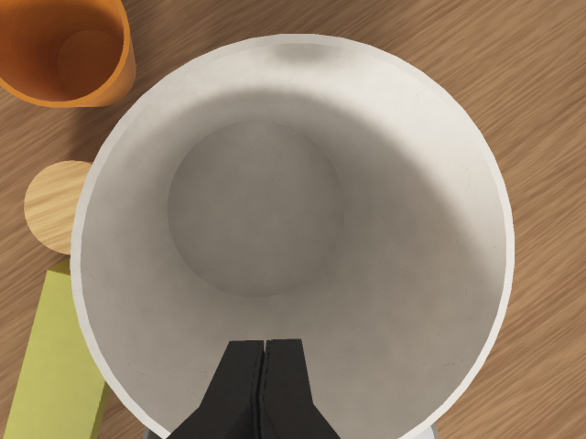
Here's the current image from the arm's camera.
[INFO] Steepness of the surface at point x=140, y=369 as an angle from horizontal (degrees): 90
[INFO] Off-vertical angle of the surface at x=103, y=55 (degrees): 90
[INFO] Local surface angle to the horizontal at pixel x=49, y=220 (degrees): 0
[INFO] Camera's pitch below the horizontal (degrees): 80
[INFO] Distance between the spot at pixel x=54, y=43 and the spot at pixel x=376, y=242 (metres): 0.248
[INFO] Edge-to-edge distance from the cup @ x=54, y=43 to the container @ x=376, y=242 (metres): 0.044
